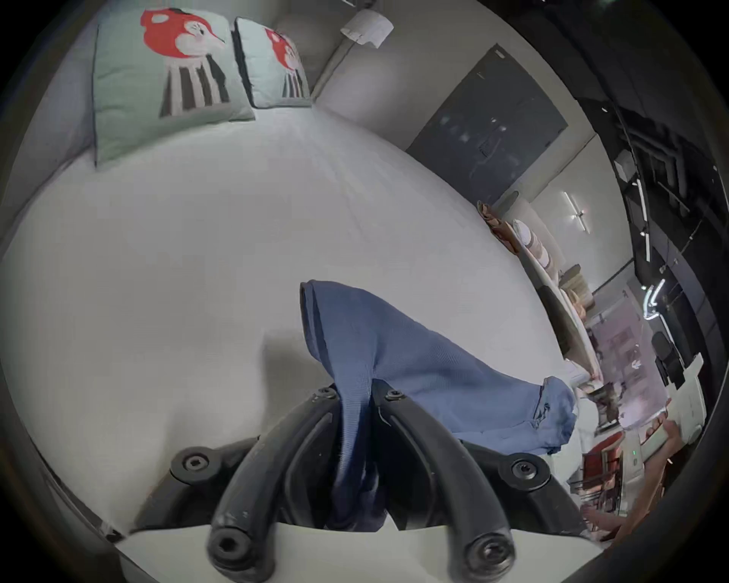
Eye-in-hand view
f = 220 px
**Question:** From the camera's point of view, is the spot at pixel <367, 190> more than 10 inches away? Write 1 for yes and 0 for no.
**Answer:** 1

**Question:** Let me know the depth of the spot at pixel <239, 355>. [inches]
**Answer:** 5.8 inches

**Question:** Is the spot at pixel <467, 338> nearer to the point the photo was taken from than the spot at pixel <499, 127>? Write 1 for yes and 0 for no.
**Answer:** 1

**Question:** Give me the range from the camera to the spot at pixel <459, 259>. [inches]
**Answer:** 19.4 inches

